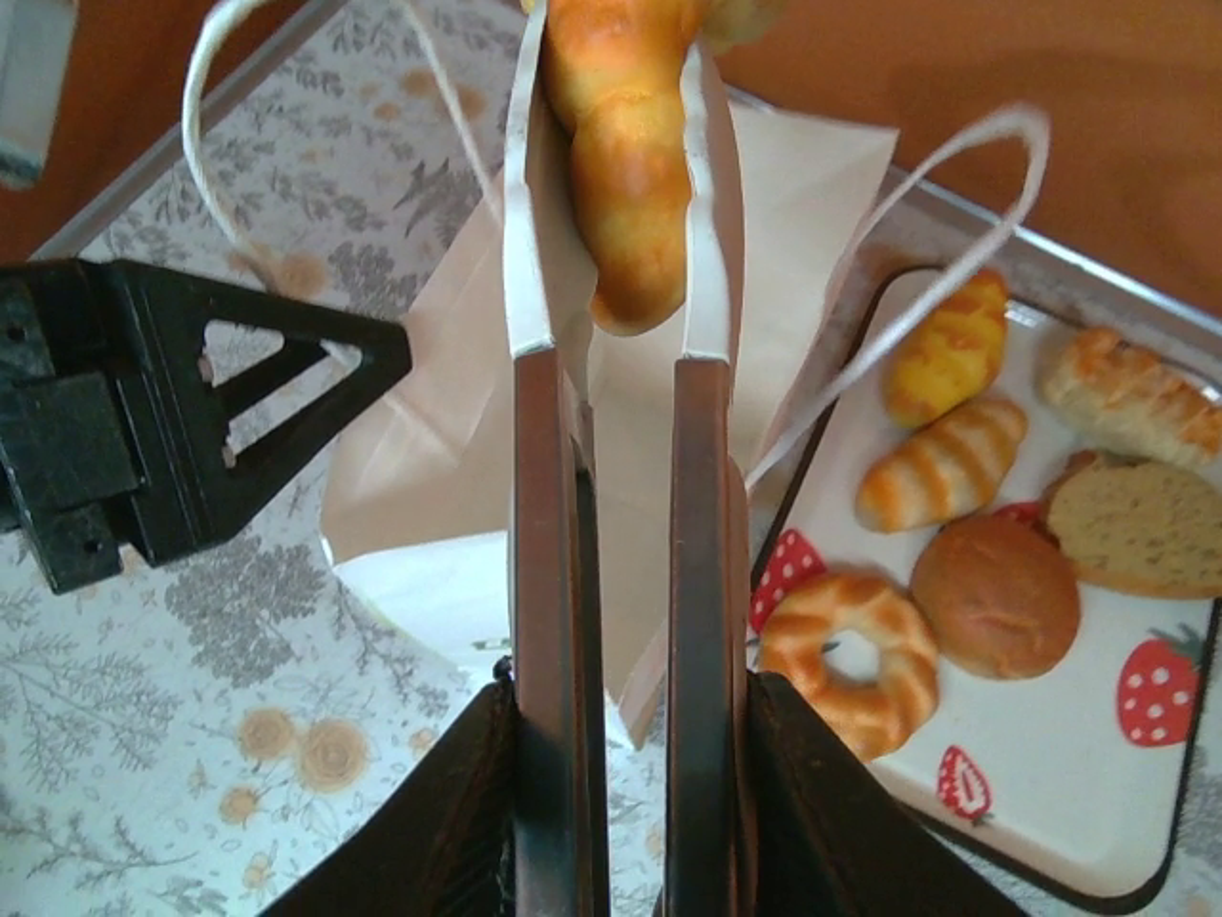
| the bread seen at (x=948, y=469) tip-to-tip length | 126 mm |
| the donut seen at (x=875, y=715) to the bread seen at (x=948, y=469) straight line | 155 mm |
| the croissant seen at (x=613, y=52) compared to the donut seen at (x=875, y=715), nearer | the croissant |
